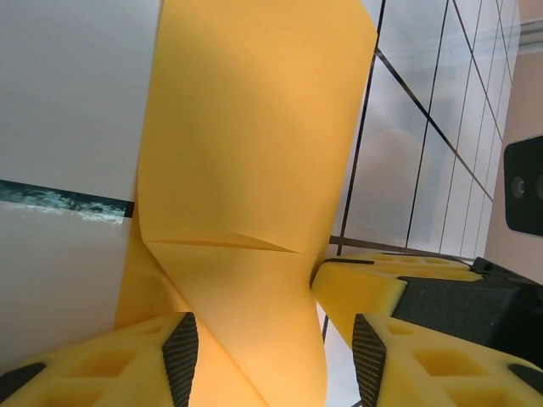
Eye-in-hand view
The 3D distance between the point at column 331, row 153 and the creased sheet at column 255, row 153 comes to 0.049 meters.
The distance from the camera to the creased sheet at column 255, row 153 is 0.114 meters.
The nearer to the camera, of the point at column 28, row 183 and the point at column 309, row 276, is the point at column 28, row 183.
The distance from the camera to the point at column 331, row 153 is 0.151 meters.
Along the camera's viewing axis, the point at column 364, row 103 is 0.169 meters out.
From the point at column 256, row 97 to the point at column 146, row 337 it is 0.078 meters.
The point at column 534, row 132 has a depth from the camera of 0.583 meters.
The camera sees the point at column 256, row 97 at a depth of 0.111 meters.
